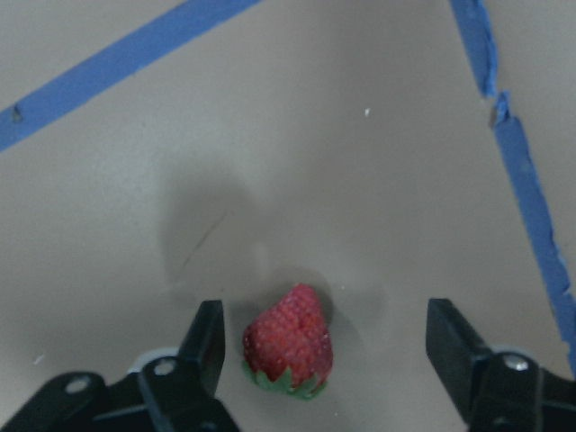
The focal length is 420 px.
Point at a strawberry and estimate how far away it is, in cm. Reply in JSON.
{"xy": [286, 341], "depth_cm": 13.8}
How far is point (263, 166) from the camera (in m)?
0.139
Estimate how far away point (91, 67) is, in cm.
12.5
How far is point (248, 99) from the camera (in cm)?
13.2
